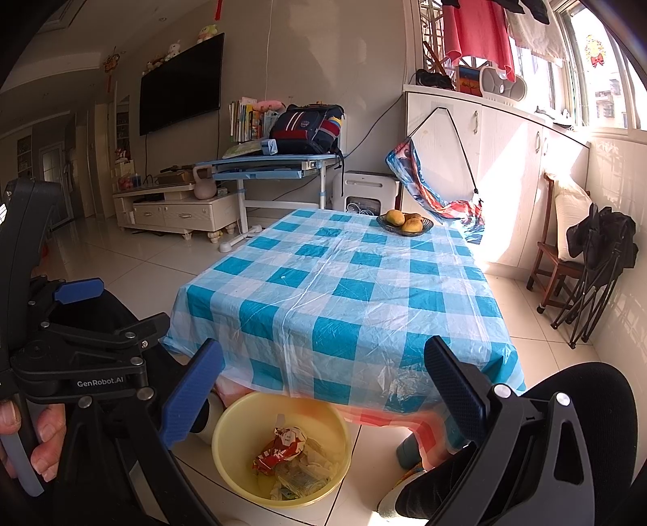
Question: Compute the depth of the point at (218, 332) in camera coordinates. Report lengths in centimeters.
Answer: ~36.1 cm

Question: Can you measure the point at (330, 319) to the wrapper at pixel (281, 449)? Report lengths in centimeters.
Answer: ~33.3 cm

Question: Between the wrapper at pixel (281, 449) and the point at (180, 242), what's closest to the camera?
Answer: the wrapper at pixel (281, 449)

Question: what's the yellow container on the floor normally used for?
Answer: It's normally used for collecting trash.

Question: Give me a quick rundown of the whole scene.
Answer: It's a tiled living space with a table under a blue and white checked plastic cover, with a plate of yellowish-brown food at its far edge. A yellow bin holding wrappers sits in front of the table, and black gripper parts with blue pads frame the view. Behind are a wall-mounted TV, a small blue desk with a backpack on it, and white cabinets by a sunny window.

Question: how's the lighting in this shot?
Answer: Bright daylight from the window on the right

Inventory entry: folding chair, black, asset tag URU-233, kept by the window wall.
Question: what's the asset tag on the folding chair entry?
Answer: The asset tag is URU-233.

